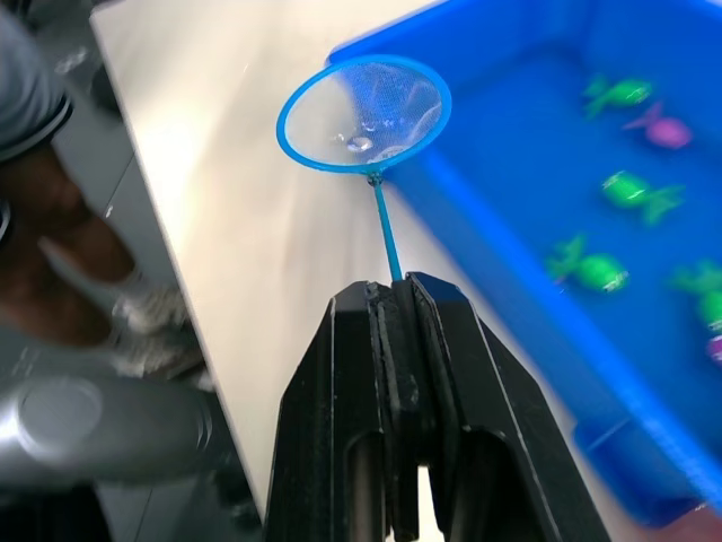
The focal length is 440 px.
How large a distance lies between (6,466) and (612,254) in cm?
43.9

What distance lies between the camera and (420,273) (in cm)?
8.7

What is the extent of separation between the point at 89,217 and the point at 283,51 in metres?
0.653

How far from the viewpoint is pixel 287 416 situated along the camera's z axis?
0.062 m

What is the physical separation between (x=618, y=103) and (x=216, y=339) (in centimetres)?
30.8

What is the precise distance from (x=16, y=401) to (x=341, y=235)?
27.7 cm

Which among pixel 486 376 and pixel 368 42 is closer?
pixel 486 376

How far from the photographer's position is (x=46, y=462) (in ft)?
1.082

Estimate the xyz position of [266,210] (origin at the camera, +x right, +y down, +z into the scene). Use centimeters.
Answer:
(-7.0, -4.2, 32.6)

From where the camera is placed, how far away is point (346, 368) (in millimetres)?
64

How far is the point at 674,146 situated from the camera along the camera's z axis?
0.893 feet

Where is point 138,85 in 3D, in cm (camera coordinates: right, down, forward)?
(-23.9, -19.5, 46.6)

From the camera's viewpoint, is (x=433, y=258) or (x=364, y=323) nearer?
(x=364, y=323)

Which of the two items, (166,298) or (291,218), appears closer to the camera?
(291,218)

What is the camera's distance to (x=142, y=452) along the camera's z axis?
0.387 m

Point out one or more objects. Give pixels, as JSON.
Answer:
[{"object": "net", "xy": [366, 113]}]

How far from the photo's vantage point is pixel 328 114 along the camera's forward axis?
194 millimetres

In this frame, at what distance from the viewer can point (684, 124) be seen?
0.280 metres
